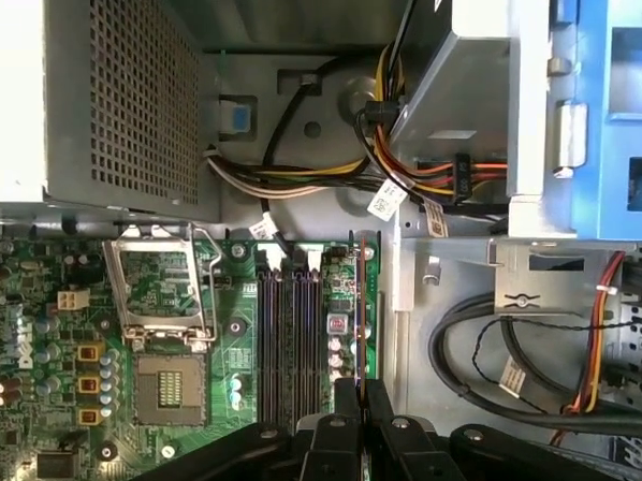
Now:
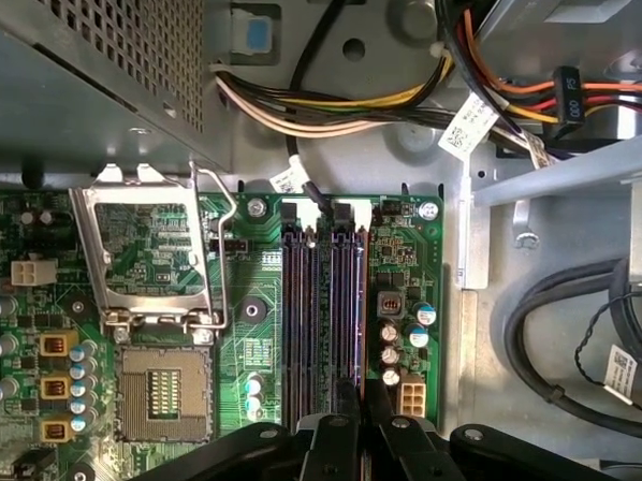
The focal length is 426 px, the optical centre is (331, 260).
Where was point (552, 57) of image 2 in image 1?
[448, 148]
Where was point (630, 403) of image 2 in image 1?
[518, 396]
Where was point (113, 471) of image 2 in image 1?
[131, 448]
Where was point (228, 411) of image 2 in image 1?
[217, 402]
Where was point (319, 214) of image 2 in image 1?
[284, 255]
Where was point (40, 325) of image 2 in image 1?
[76, 338]
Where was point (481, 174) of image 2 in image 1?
[407, 224]
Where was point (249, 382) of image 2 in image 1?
[233, 381]
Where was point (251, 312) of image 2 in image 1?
[235, 329]
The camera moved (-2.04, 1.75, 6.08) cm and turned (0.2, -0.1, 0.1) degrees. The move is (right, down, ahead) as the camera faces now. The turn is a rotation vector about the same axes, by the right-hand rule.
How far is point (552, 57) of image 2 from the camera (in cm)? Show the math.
Match in image 1: (448, 148)
Lens distortion: small
With the camera's turn undone = (448, 148) rotated by (-0.2, 0.1, -0.1) degrees = (448, 149)
Parallax in x = 448 - 552 = -104 px
Pixels from centre = 448 - 331 = 117 px
Depth = (focal length * move right - pixels from centre * move ahead) / parallax = (426 * (-2.04) - 117 * 6.08) / (-104) = (-869.04 - 711.36) / (-104) = -1580.4 / (-104) = 15.2 cm
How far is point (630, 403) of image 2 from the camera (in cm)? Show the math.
Match in image 1: (518, 396)
Lens distortion: small
With the camera's turn undone = (518, 396) rotated by (-0.2, 0.1, -0.1) degrees = (519, 397)
Parallax in x = 519 - 630 = -111 px
Pixels from centre = 519 - 331 = 188 px
Depth = (focal length * move right - pixels from centre * move ahead) / parallax = (426 * (-2.04) - 188 * 6.08) / (-111) = (-869.04 - 1143.04) / (-111) = -2012.08 / (-111) = 18.1 cm
